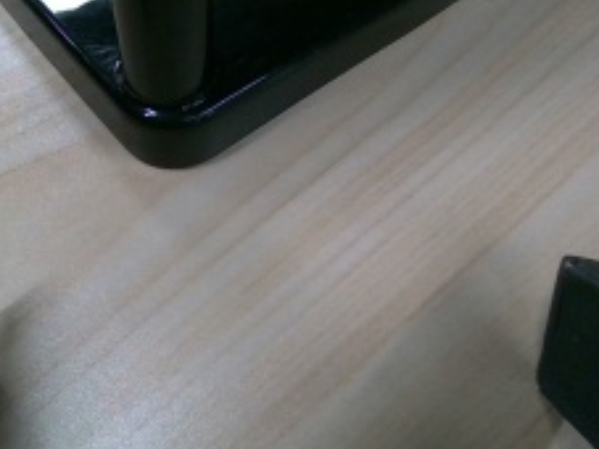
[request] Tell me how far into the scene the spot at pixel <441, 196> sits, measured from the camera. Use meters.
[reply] about 0.119 meters
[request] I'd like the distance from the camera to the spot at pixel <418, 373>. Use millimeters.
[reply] about 101 millimeters
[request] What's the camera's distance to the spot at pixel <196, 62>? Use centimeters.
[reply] about 10.0 centimeters
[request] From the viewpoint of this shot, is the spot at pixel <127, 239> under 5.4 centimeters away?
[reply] no
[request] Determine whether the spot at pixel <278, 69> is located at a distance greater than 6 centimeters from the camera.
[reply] yes
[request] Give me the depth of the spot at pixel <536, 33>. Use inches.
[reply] about 5.7 inches
